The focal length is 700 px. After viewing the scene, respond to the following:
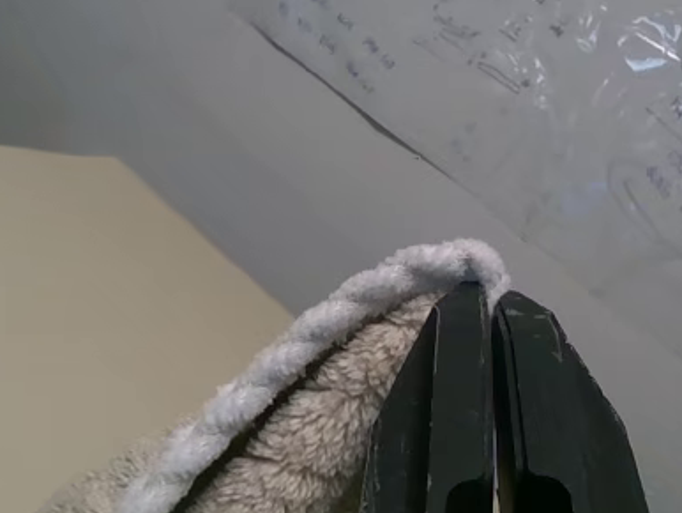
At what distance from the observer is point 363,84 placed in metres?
1.281

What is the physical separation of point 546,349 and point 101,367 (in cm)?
64.4

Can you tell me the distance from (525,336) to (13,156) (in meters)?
0.976

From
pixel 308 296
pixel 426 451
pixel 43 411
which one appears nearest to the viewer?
pixel 426 451

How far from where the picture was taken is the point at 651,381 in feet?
3.724

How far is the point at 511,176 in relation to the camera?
1.195 metres

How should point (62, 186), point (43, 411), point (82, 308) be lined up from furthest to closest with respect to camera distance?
point (62, 186), point (82, 308), point (43, 411)

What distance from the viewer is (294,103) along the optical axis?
1336mm

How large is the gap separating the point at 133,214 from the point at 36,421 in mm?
504

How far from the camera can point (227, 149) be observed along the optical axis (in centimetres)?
140.0

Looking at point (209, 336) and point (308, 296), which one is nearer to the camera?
point (209, 336)

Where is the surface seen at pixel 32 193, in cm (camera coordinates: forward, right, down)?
(90.0, -37.9, -7.8)

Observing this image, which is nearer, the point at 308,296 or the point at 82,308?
the point at 82,308

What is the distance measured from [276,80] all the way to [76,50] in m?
0.477

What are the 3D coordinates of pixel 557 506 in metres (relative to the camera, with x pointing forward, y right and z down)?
(0.076, 0.024, 0.028)

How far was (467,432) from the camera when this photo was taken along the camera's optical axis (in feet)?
0.281

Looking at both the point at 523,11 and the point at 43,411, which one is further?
the point at 523,11

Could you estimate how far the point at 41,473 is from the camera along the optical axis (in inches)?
20.91

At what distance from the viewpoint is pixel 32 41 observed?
5.121ft

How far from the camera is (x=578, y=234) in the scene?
45.68 inches

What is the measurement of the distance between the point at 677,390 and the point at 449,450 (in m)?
1.193

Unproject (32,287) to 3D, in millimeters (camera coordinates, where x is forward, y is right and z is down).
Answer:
(725, -305, 31)

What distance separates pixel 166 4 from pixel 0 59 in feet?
1.466
